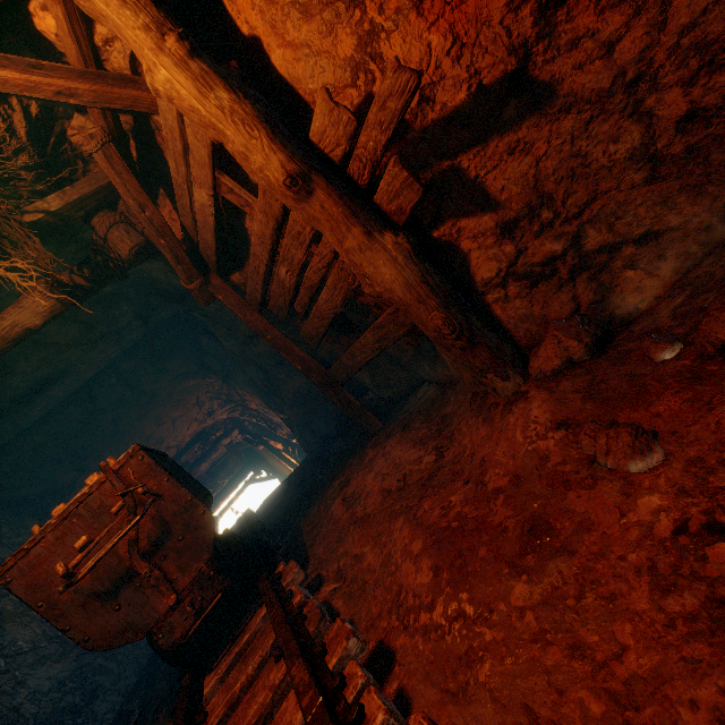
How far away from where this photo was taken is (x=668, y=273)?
1.90 m

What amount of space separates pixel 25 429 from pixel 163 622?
7.36m

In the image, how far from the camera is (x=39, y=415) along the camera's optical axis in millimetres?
6730

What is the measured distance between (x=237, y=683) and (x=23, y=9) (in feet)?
14.7

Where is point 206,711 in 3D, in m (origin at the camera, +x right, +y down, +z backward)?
(-0.87, 1.94, -2.01)

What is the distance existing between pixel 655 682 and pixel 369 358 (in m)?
2.86

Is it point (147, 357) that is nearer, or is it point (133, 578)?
point (133, 578)

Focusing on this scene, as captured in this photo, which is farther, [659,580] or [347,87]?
[347,87]

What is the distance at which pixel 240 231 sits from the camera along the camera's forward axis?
405 centimetres

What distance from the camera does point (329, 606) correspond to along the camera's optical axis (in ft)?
8.08

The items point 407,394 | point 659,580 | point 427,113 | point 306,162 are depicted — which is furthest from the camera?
point 407,394

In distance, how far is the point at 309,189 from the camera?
2.04 meters

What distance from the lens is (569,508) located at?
1.41 m

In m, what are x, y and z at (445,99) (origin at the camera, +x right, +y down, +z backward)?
(0.42, -1.33, -1.84)

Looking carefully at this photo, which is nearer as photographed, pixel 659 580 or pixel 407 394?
pixel 659 580

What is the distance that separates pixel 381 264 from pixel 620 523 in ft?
5.22

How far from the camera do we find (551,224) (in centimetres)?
199

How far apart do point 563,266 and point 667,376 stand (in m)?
0.83

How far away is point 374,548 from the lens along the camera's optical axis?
102 inches

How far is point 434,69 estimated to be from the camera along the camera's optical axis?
1.79m

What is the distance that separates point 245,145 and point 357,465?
3006mm

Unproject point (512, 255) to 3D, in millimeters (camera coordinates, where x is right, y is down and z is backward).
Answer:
(862, -615, -2082)

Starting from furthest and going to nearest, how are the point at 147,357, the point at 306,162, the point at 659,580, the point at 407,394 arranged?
the point at 147,357 > the point at 407,394 > the point at 306,162 > the point at 659,580
